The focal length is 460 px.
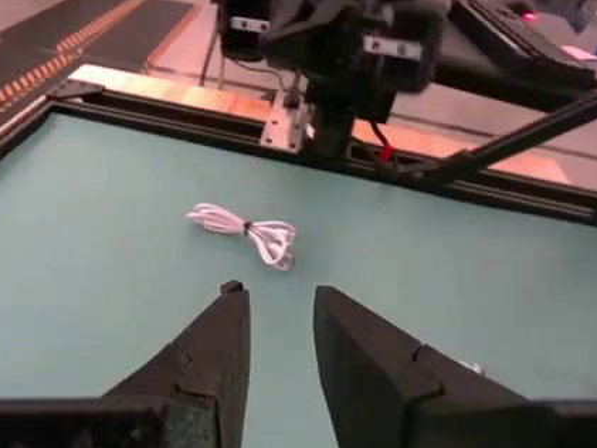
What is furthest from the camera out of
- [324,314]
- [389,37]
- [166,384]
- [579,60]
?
[579,60]

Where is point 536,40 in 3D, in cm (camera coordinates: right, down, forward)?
(43.9, -34.3, 91.0)

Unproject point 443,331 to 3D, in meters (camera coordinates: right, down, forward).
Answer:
(0.128, 0.096, 0.430)

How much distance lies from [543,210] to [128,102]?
0.564 metres

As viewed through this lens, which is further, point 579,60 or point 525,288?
point 579,60

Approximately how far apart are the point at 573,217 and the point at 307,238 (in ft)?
1.177

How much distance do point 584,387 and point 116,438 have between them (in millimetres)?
475

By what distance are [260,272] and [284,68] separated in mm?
192

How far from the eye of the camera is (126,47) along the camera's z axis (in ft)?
9.746

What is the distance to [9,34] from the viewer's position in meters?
2.825

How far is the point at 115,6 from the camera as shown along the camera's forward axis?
3542 mm

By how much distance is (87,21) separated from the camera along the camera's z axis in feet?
10.547

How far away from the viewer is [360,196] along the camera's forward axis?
0.569 meters

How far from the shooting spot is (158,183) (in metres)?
0.509

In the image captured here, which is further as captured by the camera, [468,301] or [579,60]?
[579,60]

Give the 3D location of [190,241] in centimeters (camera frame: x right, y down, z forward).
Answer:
(-10.8, 1.8, 44.9)

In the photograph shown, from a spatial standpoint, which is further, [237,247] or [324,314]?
[237,247]

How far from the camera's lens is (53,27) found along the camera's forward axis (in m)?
3.047

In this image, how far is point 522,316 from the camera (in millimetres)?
468

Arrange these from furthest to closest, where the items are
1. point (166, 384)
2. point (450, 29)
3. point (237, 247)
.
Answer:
point (450, 29) → point (237, 247) → point (166, 384)

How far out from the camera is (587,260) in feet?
1.843

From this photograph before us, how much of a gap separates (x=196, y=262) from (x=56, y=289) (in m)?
0.126

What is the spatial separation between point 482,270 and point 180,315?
1.049 ft
